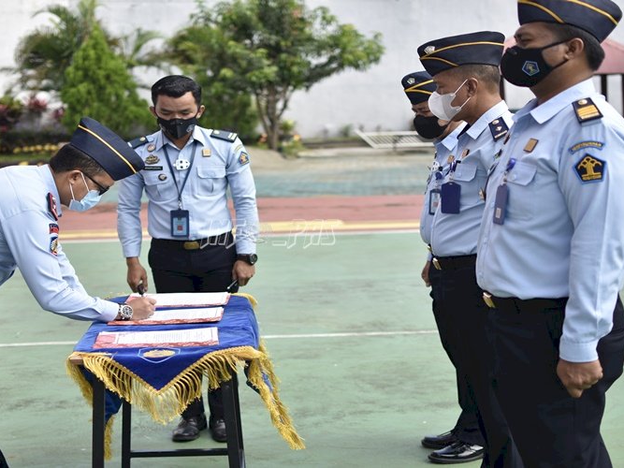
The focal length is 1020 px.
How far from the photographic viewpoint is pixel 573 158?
2798 mm

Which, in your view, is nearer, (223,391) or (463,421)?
(223,391)

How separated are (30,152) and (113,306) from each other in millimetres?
20761

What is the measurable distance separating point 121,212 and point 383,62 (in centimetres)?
2267

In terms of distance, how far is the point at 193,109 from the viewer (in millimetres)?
4828

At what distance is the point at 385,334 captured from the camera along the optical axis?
22.4 feet

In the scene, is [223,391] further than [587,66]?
Yes

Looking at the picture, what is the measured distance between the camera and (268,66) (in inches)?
869

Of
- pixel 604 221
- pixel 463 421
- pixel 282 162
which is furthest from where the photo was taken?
pixel 282 162

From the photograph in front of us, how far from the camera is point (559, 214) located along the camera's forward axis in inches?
114

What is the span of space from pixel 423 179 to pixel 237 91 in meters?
6.29

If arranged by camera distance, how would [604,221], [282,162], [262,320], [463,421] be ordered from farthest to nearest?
[282,162]
[262,320]
[463,421]
[604,221]

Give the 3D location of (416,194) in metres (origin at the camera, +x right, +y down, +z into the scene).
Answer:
(1.60, -0.61, 15.58)

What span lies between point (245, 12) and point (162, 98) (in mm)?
17809

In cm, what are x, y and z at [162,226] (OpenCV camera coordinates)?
(-74, -4, 499)

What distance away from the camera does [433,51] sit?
13.1 feet

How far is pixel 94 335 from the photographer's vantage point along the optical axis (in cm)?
374

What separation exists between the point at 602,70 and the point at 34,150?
41.9 feet

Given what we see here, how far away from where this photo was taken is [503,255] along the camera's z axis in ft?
9.85

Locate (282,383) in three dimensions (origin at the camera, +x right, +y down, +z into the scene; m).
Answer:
(-0.16, 0.84, 5.70)

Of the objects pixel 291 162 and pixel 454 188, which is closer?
pixel 454 188

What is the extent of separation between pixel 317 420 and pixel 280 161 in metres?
17.1

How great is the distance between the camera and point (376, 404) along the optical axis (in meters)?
5.29
